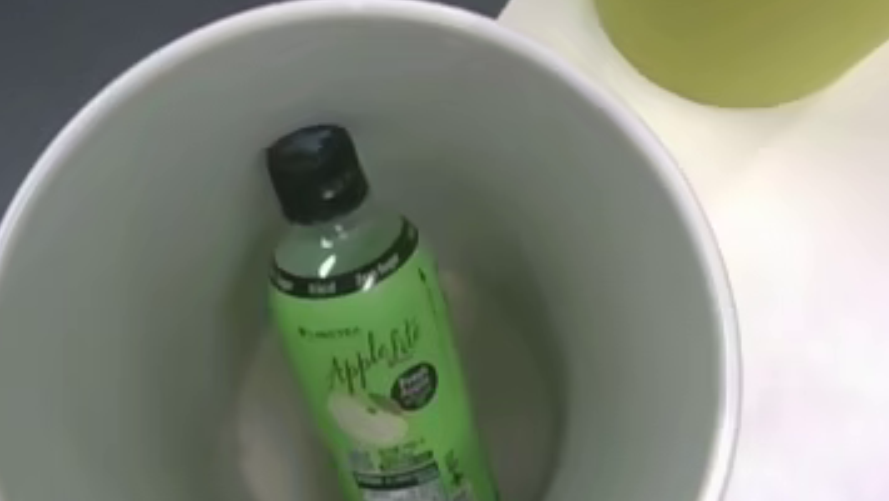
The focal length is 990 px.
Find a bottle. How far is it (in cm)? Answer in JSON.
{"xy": [366, 326], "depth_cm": 33.9}
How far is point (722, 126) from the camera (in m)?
0.51
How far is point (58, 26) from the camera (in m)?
1.35
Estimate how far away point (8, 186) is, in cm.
131.6
